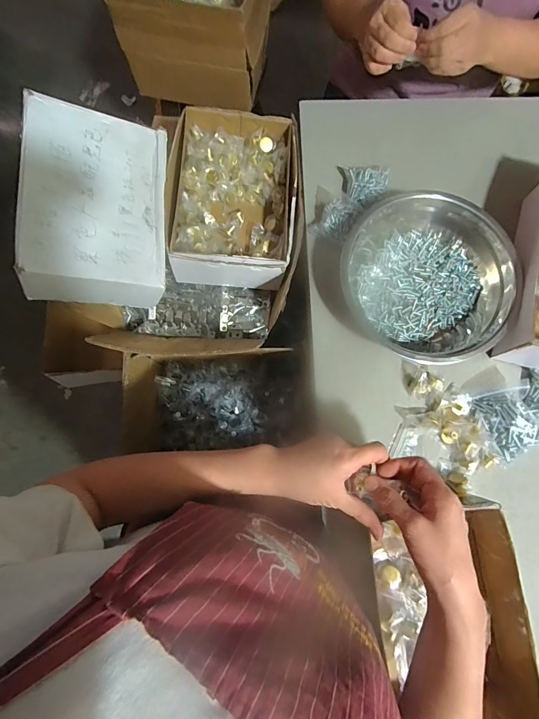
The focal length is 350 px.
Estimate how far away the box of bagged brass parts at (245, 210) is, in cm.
64.1
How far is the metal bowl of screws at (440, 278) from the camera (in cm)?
53.1
